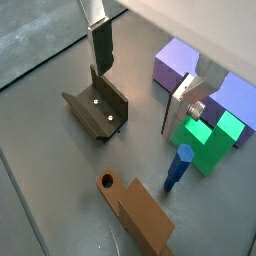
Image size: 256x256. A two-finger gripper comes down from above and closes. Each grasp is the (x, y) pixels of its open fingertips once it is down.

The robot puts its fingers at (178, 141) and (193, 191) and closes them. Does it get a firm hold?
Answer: Yes

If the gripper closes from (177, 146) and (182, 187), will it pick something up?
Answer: Yes

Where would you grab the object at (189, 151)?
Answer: [[166, 154], [192, 177]]

